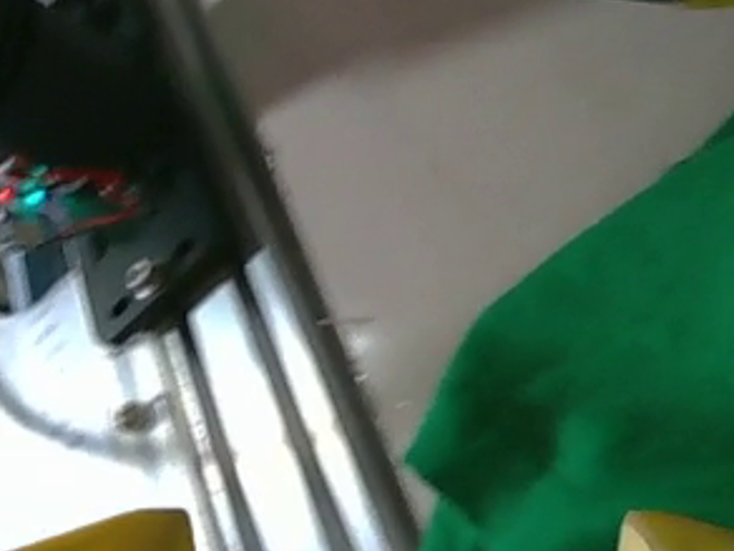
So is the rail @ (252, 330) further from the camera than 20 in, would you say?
no

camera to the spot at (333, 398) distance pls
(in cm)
Around 31.3 cm.

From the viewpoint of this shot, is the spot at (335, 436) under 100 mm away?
no

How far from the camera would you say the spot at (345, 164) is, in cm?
It's roughly 33.8 cm from the lens.

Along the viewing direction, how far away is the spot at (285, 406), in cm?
That's 32.3 cm.

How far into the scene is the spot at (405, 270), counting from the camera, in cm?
I'd say 30.9 cm.

